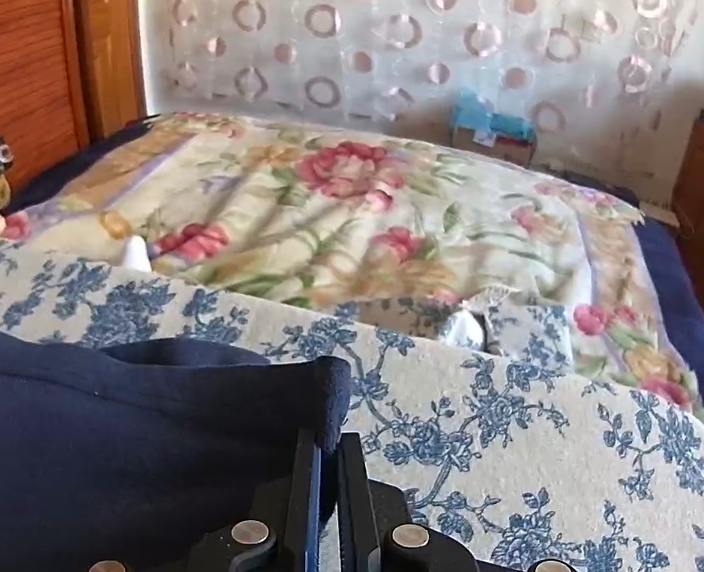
Seen from the camera, which is farther off, the point at (614, 229) or the point at (429, 503)? Use a full sentence.
Measured from the camera, the farther of the point at (614, 229) and the point at (429, 503) is the point at (614, 229).
Tell me if the point at (267, 97) is farther away than the point at (237, 250).
yes
How far back from the lens is the point at (181, 486)? Use a full sentence.
The point at (181, 486) is at a depth of 13.4 cm.
Out of the point at (612, 243) and the point at (271, 520), which one is the farther away? Use a full sentence.
Between the point at (612, 243) and the point at (271, 520), the one lying at greater depth is the point at (612, 243).
Please compute the straight-line distance between the point at (267, 97) and the point at (271, 520). Use a full sentence.
The estimated distance from the point at (271, 520) to the point at (267, 97) is 203.6 cm.
Q: distance between the point at (237, 250) and the point at (429, 503)? Use a full sentence.
Taking depth into account, the point at (237, 250) and the point at (429, 503) are 64.7 cm apart.
